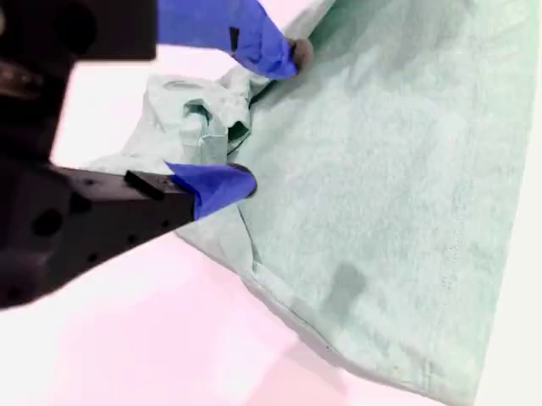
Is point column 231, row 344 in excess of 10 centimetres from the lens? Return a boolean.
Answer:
True
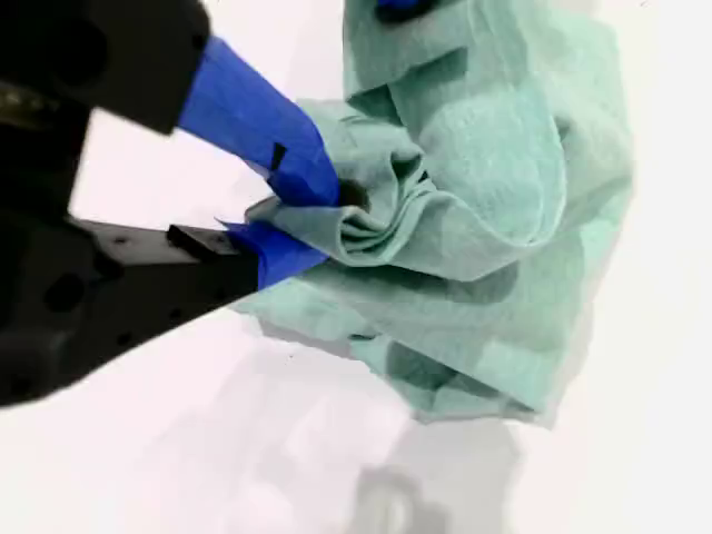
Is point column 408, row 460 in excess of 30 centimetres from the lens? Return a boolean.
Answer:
False
